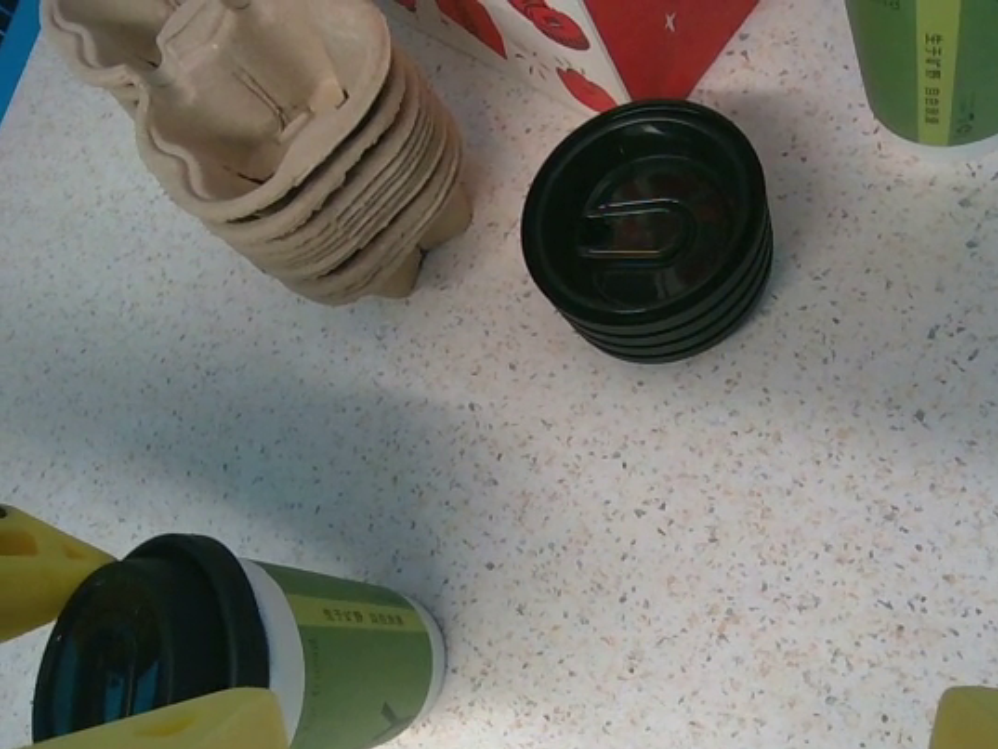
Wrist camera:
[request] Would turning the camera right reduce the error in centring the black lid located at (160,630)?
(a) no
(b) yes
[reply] (a)
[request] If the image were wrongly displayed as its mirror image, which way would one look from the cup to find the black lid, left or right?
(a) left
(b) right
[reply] (b)
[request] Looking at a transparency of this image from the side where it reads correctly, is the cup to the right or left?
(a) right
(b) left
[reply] (a)
